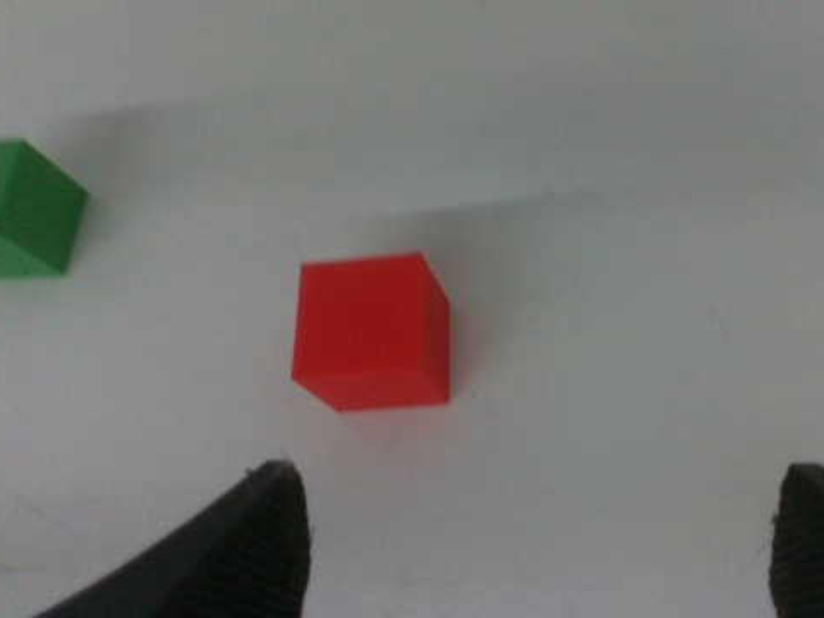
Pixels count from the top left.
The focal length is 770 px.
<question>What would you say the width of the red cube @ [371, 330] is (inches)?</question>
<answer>I'd estimate 2.6 in.</answer>
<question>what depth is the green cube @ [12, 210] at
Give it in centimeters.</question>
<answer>36.3 cm from the camera.</answer>
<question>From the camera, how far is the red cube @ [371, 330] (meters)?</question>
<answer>It's about 0.295 m away.</answer>
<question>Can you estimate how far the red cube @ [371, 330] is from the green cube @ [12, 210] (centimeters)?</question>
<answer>It comes to 19.7 cm.</answer>
